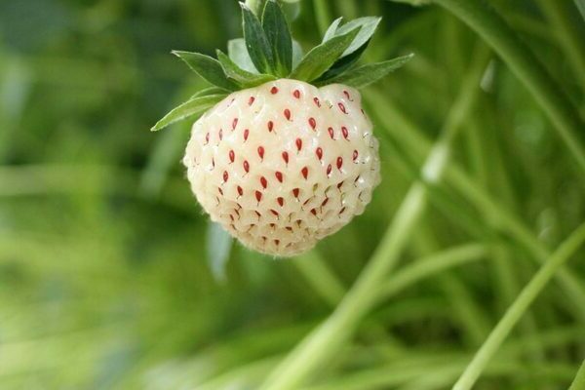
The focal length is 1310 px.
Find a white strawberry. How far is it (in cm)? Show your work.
Position in the image: (285, 163)
Endpoints: (191, 182), (376, 145)
Size in the image = √((376 − 191)² + (182 − 145)²) = 189 px
Actual size ≈ 2.5 cm
Distance = focal length × actual size / size in the image = 1310 × 2.5 / 189 = 17.3 cm
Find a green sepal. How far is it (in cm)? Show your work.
Position in the image: (368, 73)
Endpoints: (318, 86), (413, 56)
Size in the image = √((413 − 318)² + (86 − 56)²) = 100 px
Actual size ≈ 1.3 cm
Distance = focal length × actual size / size in the image = 1310 × 1.3 / 100 = 17.0 cm
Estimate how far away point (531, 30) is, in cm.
25.5
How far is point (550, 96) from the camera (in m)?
0.186
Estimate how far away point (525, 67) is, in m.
0.183
